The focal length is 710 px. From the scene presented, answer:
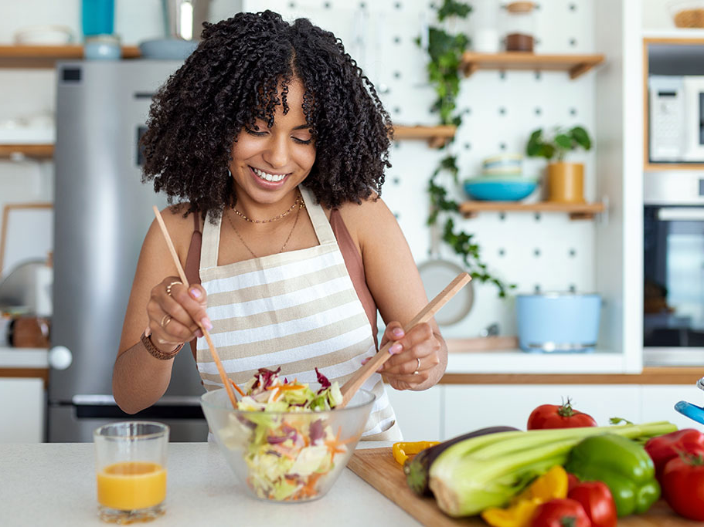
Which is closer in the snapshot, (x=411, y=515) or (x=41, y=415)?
(x=411, y=515)

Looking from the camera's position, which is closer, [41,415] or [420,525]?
[420,525]

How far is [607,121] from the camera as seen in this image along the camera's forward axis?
8.84 ft

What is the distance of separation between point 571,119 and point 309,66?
188 centimetres

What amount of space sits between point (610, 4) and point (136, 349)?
2207 mm

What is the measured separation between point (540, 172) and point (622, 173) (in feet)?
1.28

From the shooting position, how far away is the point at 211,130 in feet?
4.17

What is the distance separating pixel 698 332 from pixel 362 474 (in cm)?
187

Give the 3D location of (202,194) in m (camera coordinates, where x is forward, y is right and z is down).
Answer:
(1.43, -0.30, -0.14)

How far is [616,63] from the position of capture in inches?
101

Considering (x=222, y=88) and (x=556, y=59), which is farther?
(x=556, y=59)

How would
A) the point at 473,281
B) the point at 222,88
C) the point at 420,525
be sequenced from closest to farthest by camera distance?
the point at 420,525 → the point at 222,88 → the point at 473,281

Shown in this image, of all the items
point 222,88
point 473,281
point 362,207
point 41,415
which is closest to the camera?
point 222,88

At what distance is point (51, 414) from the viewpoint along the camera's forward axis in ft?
7.78

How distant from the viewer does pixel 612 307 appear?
102 inches

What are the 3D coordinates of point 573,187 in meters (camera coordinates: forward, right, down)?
(2.67, 0.82, -0.28)

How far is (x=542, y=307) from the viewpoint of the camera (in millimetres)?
2467

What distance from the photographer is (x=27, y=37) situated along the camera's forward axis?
2696 millimetres

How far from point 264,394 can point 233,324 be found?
531mm

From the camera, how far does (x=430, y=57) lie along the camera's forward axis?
272 cm

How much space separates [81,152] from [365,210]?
4.50 ft

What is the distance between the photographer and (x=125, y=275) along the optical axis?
239 cm

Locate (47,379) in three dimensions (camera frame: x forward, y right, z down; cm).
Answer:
(241, -104, 39)
